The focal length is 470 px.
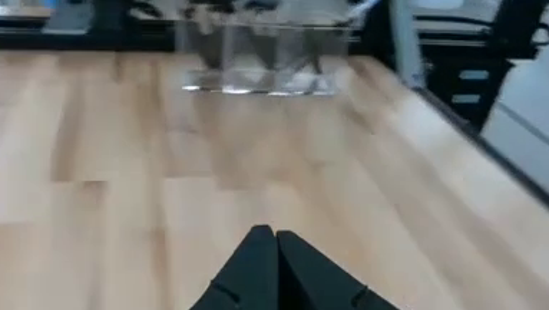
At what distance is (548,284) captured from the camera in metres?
0.329

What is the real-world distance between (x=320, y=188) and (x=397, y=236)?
7.3cm

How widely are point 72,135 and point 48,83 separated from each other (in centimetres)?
11.6

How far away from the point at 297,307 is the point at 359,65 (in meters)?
0.597

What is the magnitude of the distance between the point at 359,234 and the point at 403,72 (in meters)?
0.335

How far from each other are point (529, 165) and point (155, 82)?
85.98 inches

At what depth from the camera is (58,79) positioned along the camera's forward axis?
1.614 ft

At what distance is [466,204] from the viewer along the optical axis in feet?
1.301

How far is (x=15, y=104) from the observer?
0.437m

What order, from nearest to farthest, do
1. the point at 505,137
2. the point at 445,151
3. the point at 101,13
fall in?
1. the point at 445,151
2. the point at 101,13
3. the point at 505,137

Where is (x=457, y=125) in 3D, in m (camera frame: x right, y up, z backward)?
(0.199, 0.032, -0.526)

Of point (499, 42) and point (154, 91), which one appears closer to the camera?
point (154, 91)

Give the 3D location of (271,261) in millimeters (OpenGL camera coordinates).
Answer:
(-1, -20, -86)

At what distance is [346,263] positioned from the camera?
31.7cm

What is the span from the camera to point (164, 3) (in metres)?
0.596

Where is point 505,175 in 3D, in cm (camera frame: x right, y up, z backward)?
(21.3, -2.0, -44.7)

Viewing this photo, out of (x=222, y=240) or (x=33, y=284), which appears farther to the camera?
(x=222, y=240)

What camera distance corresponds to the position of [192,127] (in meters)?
0.446

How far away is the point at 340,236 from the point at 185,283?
12.0 cm

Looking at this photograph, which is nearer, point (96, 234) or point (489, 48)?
point (96, 234)

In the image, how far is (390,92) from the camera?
1.911 ft

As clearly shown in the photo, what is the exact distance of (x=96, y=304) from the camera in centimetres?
25.7

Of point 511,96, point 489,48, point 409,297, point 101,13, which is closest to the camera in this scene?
point 409,297
